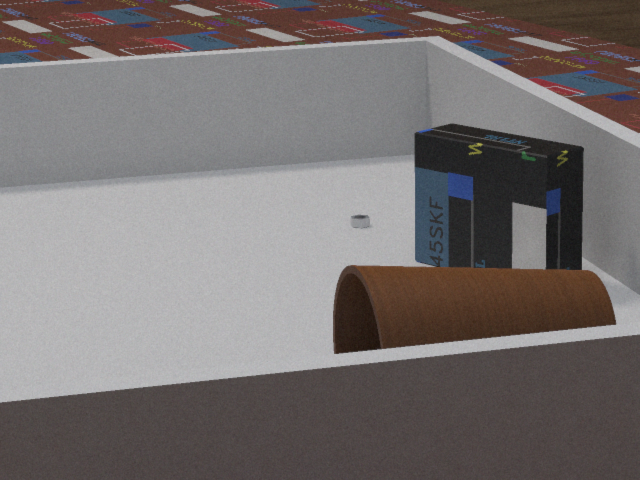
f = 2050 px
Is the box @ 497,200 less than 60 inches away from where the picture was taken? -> Yep
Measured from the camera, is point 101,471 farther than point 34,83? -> Nope
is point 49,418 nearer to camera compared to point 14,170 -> Yep
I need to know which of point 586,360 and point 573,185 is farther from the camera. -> point 573,185
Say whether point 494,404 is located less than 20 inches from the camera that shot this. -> Nope
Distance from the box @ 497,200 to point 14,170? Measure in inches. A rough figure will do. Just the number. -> 14
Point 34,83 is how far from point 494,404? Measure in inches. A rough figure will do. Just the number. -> 23
